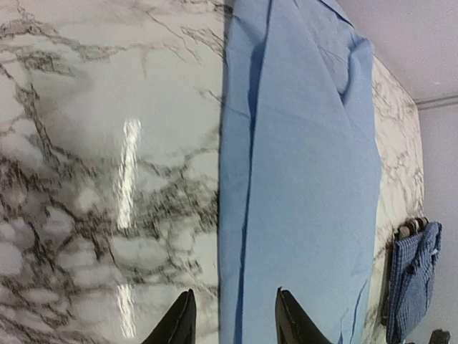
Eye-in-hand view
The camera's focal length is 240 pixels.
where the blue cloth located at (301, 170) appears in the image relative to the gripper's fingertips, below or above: above
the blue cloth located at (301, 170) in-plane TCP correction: right 61 mm and up 3 mm
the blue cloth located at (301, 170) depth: 214 mm
